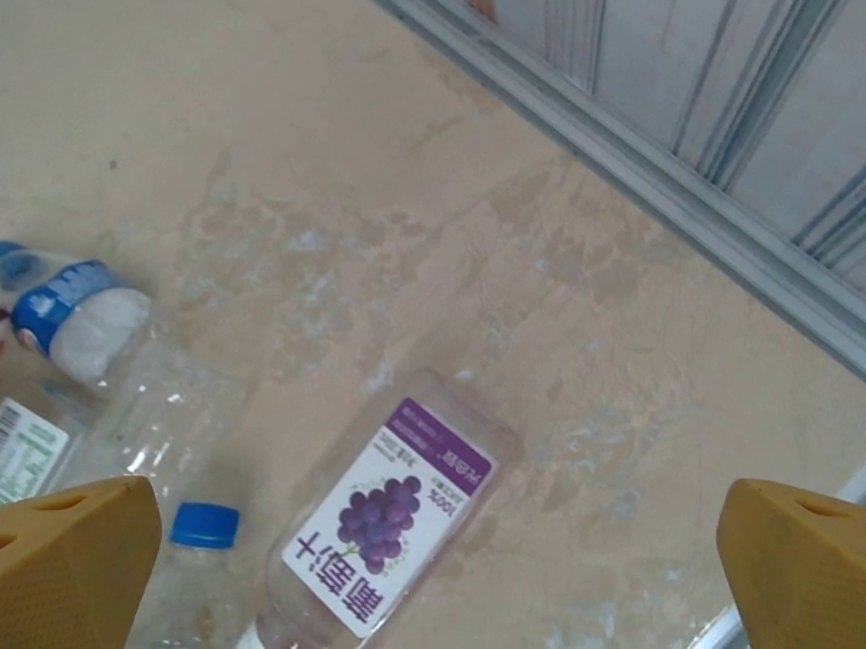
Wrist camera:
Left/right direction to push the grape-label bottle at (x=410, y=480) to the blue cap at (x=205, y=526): left.
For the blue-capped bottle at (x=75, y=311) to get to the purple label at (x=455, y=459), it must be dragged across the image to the right.
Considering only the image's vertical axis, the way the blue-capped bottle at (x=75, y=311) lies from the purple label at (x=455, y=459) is up.
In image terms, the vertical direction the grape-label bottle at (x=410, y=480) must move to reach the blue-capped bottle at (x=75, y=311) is up.
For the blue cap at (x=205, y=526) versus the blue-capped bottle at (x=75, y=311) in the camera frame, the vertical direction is down.
